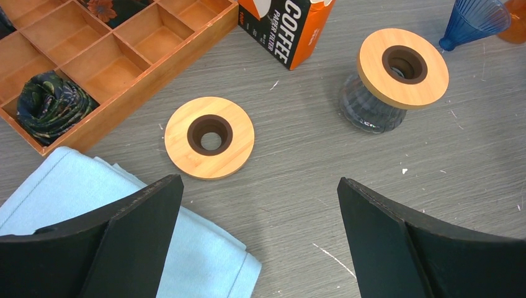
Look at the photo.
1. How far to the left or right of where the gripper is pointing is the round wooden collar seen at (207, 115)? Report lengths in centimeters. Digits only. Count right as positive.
-7.4
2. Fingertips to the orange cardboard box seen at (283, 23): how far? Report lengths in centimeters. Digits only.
30.7
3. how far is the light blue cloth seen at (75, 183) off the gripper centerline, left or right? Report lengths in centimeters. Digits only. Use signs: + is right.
-20.2
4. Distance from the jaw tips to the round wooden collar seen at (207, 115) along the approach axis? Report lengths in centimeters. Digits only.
19.4
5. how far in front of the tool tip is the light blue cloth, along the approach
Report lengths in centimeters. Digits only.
7.7
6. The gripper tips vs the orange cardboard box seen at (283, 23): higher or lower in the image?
lower
